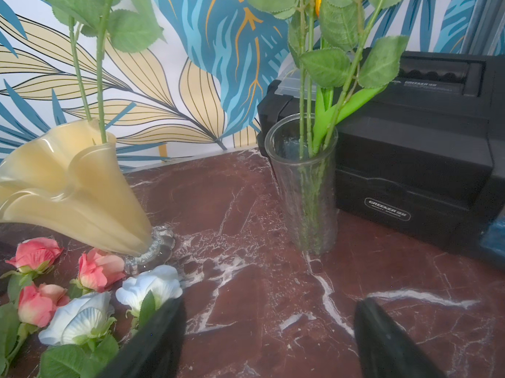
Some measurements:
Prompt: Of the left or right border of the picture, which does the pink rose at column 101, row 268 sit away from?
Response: right

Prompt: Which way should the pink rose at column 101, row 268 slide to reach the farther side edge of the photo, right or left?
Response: right

